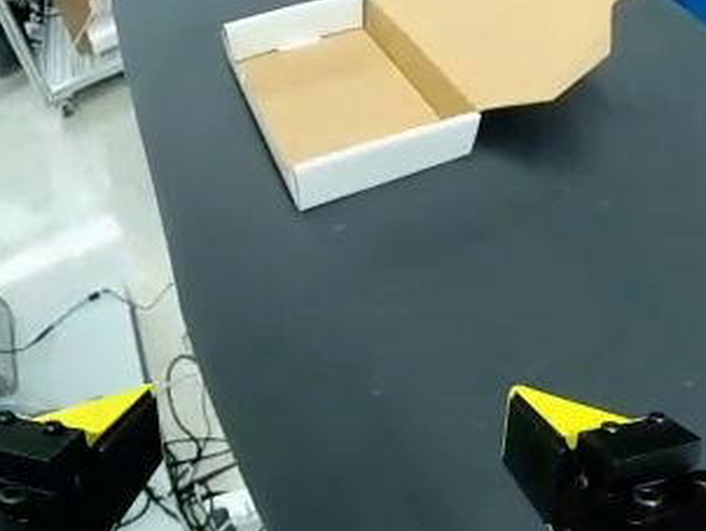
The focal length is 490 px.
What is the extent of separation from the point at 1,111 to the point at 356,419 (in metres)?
2.026

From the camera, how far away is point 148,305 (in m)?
1.109

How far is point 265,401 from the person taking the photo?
278mm

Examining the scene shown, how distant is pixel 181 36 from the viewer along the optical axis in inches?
18.34

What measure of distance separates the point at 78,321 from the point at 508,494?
3.410ft

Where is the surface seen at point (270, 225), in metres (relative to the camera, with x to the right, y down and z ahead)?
(-0.058, -0.027, 0.340)

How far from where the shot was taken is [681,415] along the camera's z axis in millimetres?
260

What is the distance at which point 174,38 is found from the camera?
1.524ft

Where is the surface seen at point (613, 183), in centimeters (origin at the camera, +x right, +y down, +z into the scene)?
(21.1, -6.0, 35.3)

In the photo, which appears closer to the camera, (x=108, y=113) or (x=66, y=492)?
(x=66, y=492)

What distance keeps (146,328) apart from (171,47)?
78.7 centimetres

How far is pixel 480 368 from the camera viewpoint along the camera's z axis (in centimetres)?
28.6

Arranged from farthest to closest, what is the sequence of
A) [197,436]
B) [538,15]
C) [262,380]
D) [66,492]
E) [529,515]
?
[197,436], [538,15], [262,380], [529,515], [66,492]

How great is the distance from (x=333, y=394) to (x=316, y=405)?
0.038 feet

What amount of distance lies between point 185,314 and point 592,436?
274 millimetres

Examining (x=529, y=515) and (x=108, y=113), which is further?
(x=108, y=113)

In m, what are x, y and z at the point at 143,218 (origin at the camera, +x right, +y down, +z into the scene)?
(-0.567, -0.118, 1.248)

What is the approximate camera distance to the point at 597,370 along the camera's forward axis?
0.280 meters

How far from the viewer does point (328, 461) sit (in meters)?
0.260

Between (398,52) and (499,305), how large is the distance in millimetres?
250

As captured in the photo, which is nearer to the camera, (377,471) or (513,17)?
(377,471)

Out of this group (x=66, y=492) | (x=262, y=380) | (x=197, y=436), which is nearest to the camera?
(x=66, y=492)

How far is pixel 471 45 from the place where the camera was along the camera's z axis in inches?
13.95
